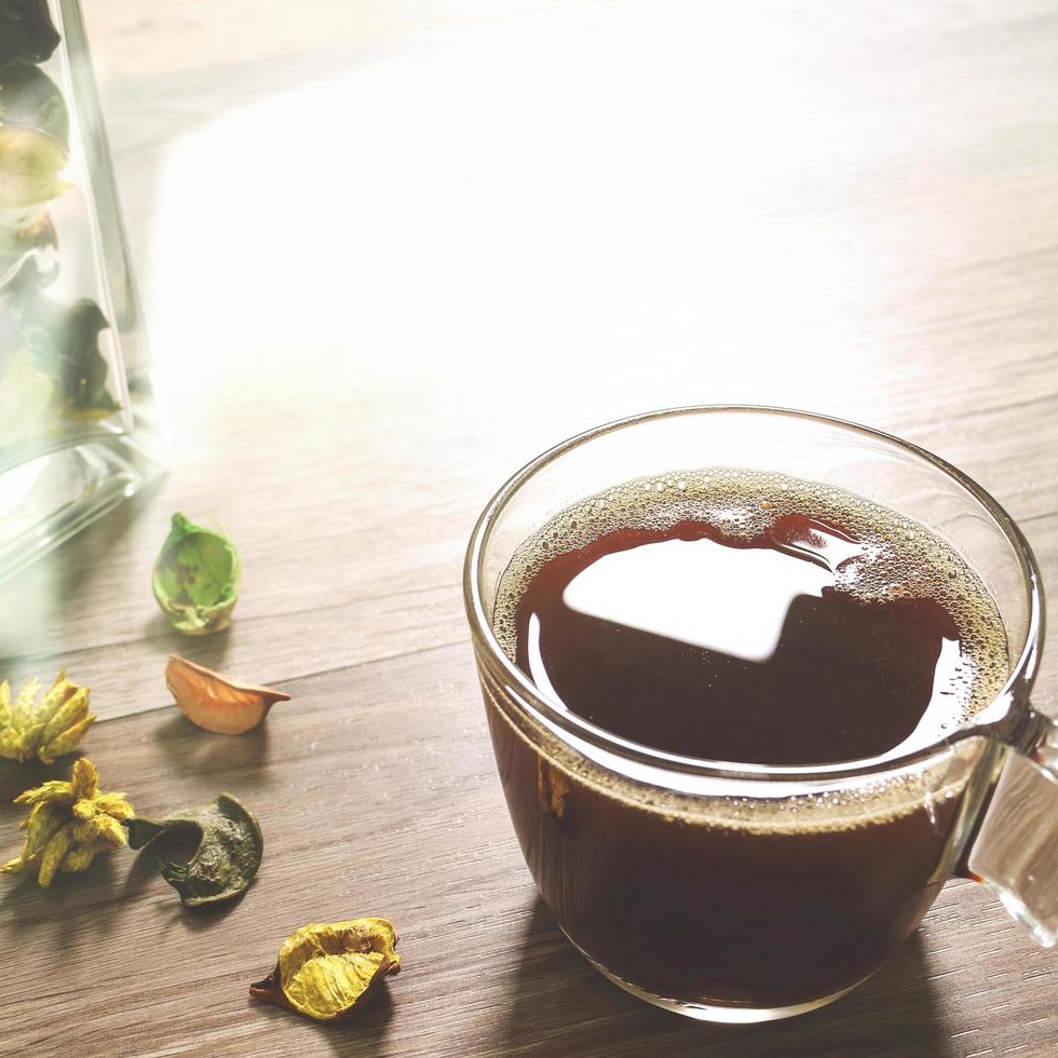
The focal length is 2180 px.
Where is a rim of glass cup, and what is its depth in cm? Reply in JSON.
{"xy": [715, 767], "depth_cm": 30.0}
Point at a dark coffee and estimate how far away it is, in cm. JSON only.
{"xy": [742, 689], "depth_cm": 33.5}
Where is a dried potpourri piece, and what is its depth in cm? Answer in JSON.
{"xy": [331, 967], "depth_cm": 34.6}
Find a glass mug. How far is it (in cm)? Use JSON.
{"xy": [792, 835], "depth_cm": 30.7}
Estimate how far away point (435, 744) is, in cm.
39.7
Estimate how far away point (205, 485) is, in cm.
46.9
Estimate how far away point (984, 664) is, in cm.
34.0
